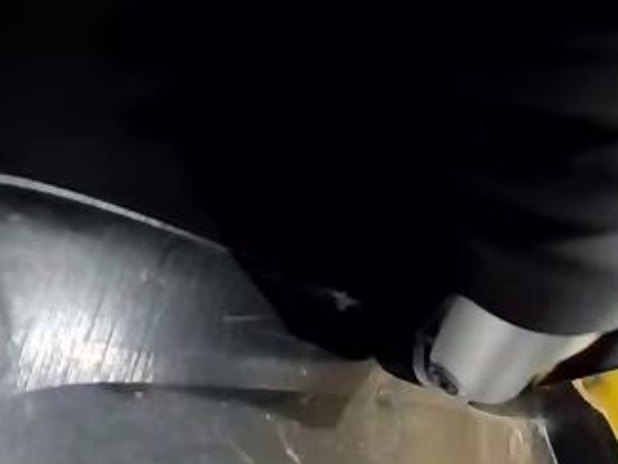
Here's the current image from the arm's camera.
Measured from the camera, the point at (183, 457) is 11.2 centimeters away.
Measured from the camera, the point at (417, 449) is 13.8 centimeters away.
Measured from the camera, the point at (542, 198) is 9.1 centimeters away.
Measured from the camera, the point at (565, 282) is 9.7 centimeters away.
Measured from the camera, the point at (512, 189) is 9.2 centimeters away.
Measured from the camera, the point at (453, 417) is 14.8 centimeters away.
